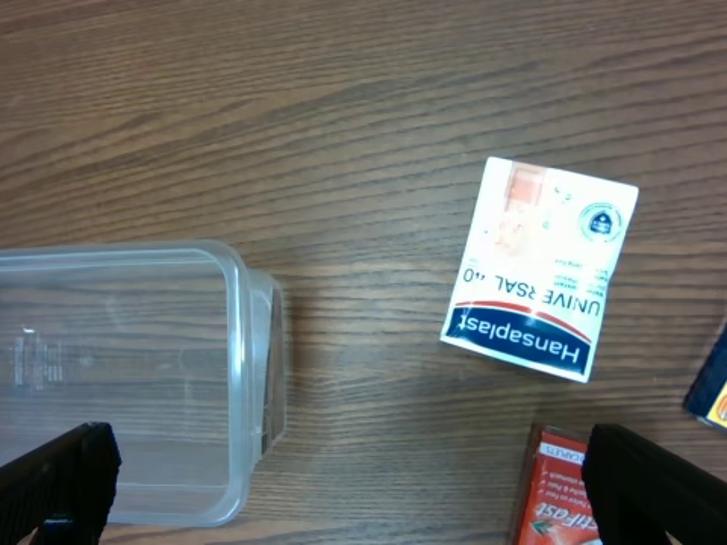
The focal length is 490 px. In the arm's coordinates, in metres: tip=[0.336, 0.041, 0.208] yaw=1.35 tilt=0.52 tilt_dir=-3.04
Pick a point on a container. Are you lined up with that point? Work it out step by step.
Container: at (124, 335)
Spot straight below the gripper: (406, 347)
Error right in the picture ≈ -0.200 m
Error up in the picture ≈ 0.003 m
Picture right, in the arm's axes = (cos(yaw), sin(yaw)) = (cos(1.35), sin(1.35)) = (0.219, 0.976)
Picture up, in the arm's axes = (-sin(yaw), cos(yaw)) = (-0.976, 0.219)
Move = error right · picture right + error up · picture up = -0.200 · (0.219, 0.976) + 0.003 · (-0.976, 0.219) = (-0.047, -0.195) m
Goal = tip + move = (0.336, 0.041) + (-0.047, -0.195) = (0.289, -0.154) m
Distance to move = √((-0.047)² + (-0.195)²) = 0.201 m
Lined up (within 0.02 m)? 0.201 ≥ 0.02, so no
